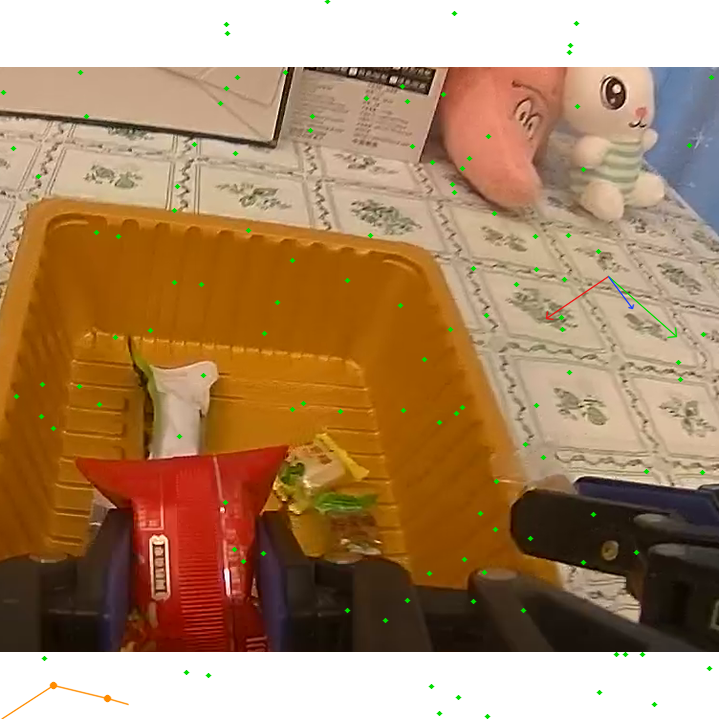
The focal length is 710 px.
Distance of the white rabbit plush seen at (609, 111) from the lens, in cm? Measured from the camera, the white rabbit plush seen at (609, 111) is 58.8 cm away.
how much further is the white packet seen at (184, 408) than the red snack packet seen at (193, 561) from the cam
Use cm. From the viewpoint, the white packet seen at (184, 408) is farther than the red snack packet seen at (193, 561) by approximately 17.6 cm.
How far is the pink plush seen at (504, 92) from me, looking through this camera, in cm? The pink plush seen at (504, 92) is at a depth of 59.4 cm.
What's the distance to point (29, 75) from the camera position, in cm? The camera is separated from point (29, 75) by 47.3 cm.
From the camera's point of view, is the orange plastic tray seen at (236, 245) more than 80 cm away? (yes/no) No.
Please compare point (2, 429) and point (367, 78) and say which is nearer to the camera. From the camera's viewpoint, the closer of point (2, 429) and point (367, 78) is point (2, 429).
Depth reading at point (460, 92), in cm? The z-distance from the camera to point (460, 92) is 60.0 cm.
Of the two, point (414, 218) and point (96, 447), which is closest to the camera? Of point (96, 447) and point (414, 218), the one nearer the lens is point (96, 447).
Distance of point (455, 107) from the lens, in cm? The z-distance from the camera to point (455, 107) is 60.3 cm.
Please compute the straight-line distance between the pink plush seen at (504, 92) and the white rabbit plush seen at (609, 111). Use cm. The pink plush seen at (504, 92) and the white rabbit plush seen at (609, 111) are 9.8 cm apart.
